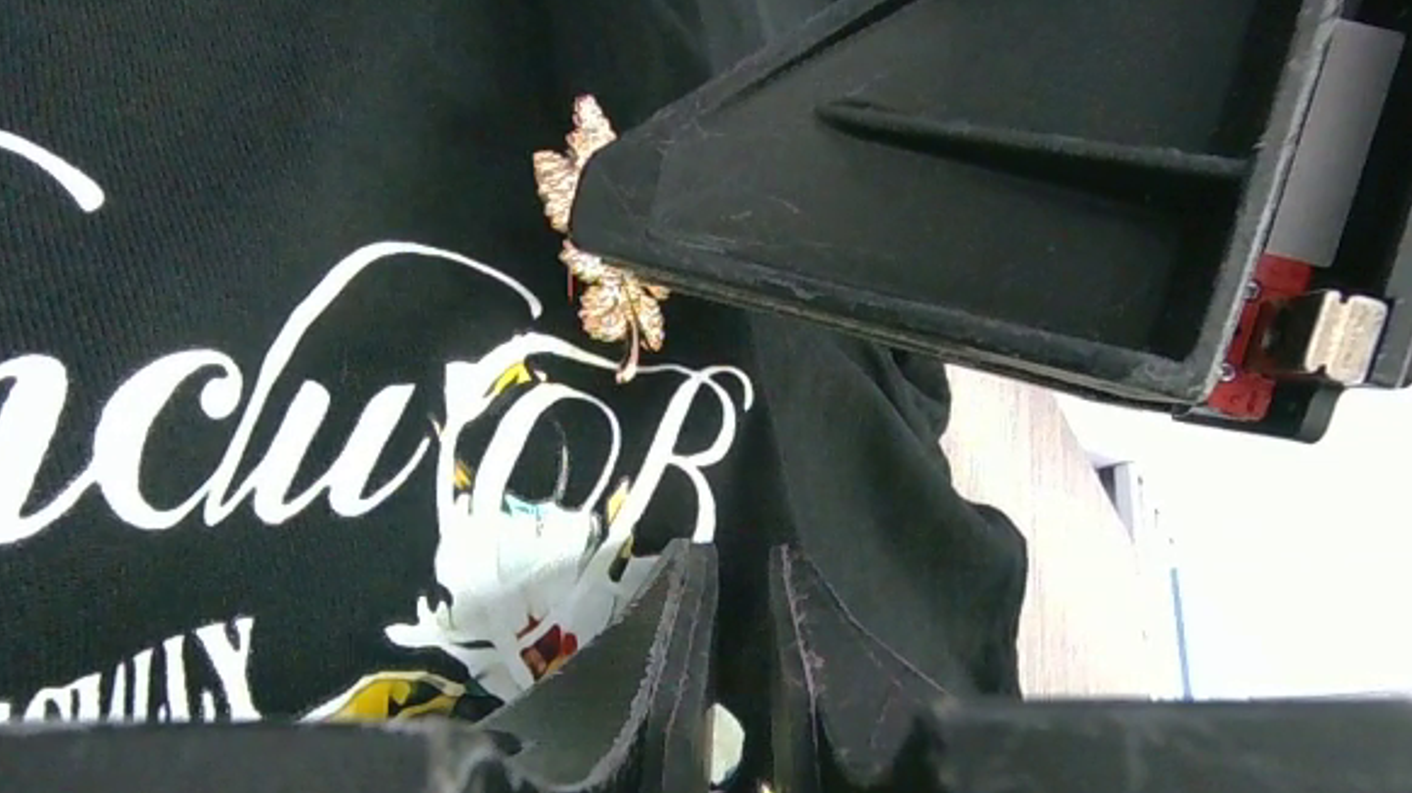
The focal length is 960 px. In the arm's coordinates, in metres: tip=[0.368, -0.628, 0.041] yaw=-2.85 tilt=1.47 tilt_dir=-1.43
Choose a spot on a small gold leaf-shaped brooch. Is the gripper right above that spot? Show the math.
Small gold leaf-shaped brooch: at (619, 306)
Where the gripper would land: (738, 563)
Offset right in the picture ≈ -0.025 m
Offset up in the picture ≈ 0.037 m
Picture right, in the arm's axes = (cos(yaw), sin(yaw)) = (cos(-2.85), sin(-2.85)) = (-0.958, -0.287)
Picture up, in the arm's axes = (-sin(yaw), cos(yaw)) = (0.287, -0.958)
Move = offset right * picture right + offset up * picture up = -0.025 * (-0.958, -0.287) + 0.037 * (0.287, -0.958) = (0.035, -0.028) m
Goal = tip + move = (0.368, -0.628) + (0.035, -0.028) = (0.403, -0.656) m
Length of the move = sqrt(0.035^2 + (-0.028)^2) = 0.045 m
Lined up (within 0.02 m)? 0.045 >= 0.02, so no
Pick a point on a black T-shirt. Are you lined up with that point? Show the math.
Black T-shirt: at (316, 459)
Where the gripper would land: (738, 563)
Offset right in the picture ≈ -0.065 m
Offset up in the picture ≈ -0.007 m, after correcting for the viewing angle (in raw pixels, the point is above the landing spot)
Picture right, in the arm's axes = (cos(yaw), sin(yaw)) = (cos(-2.85), sin(-2.85)) = (-0.958, -0.287)
Picture up, in the arm's axes = (-sin(yaw), cos(yaw)) = (0.287, -0.958)
Move = offset right * picture right + offset up * picture up = -0.065 * (-0.958, -0.287) + (-0.007) * (0.287, -0.958) = (0.060, 0.025) m
Goal = tip + move = (0.368, -0.628) + (0.060, 0.025) = (0.428, -0.603) m
Length of the move = sqrt(0.060^2 + 0.025^2) = 0.065 m
Lined up (within 0.02 m)? 0.065 >= 0.02, so no
